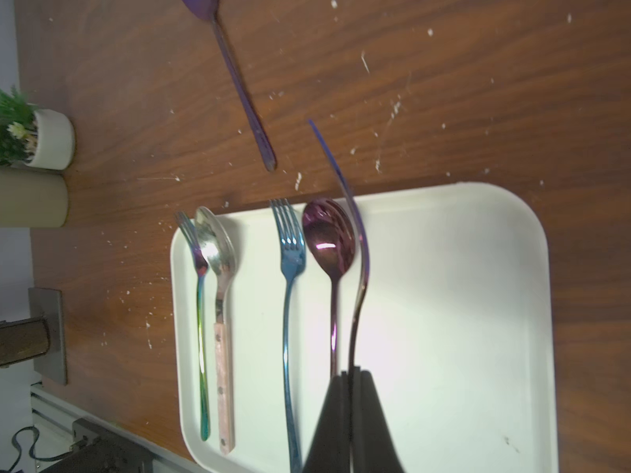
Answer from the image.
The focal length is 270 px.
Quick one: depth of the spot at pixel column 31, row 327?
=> About 486 mm
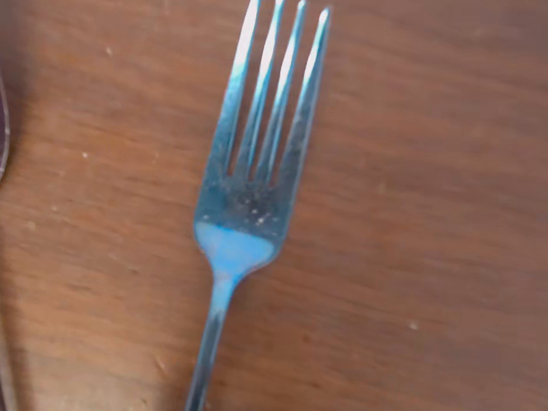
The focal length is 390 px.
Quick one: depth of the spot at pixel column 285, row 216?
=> About 102 mm
